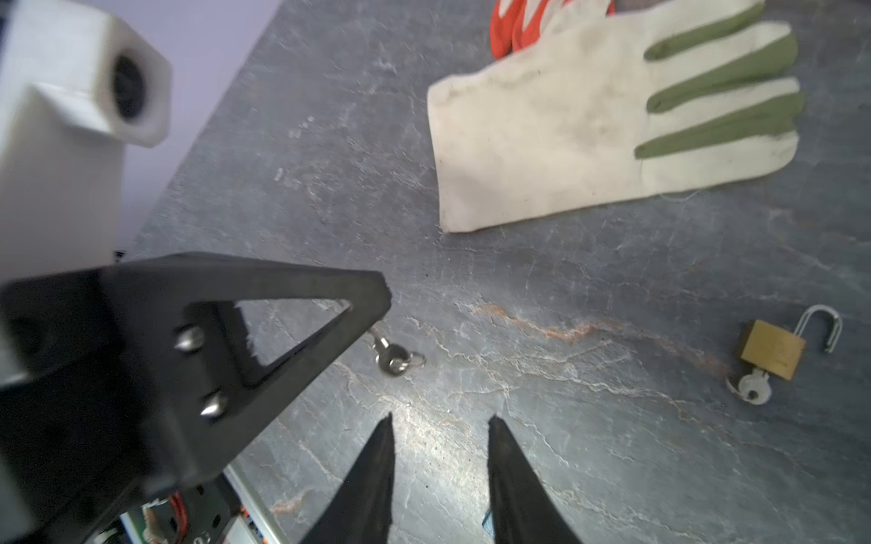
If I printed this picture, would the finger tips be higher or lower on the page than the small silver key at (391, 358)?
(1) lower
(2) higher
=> 1
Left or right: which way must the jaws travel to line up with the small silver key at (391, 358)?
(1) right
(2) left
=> 2
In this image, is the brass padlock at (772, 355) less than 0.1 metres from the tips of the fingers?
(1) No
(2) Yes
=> 1
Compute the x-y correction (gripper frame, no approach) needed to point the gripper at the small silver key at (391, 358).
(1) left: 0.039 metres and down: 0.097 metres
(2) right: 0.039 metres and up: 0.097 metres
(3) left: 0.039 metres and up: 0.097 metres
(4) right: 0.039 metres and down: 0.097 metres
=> 1
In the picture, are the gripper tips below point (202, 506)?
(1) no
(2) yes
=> 1
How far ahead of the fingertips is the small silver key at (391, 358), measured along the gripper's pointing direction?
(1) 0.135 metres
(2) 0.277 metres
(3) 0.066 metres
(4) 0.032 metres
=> 1
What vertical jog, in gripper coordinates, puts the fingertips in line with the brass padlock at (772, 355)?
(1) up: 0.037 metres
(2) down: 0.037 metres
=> 2
